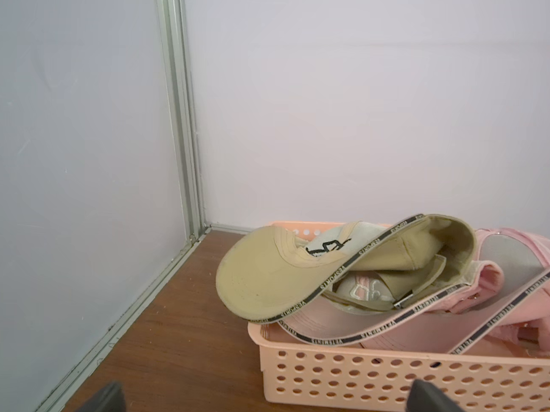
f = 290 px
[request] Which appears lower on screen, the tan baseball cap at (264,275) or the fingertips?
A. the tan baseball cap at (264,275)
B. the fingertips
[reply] B
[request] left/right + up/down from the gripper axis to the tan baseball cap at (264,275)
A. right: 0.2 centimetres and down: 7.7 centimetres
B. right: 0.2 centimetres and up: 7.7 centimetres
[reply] A
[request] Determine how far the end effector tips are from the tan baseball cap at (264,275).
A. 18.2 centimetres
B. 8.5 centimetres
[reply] A
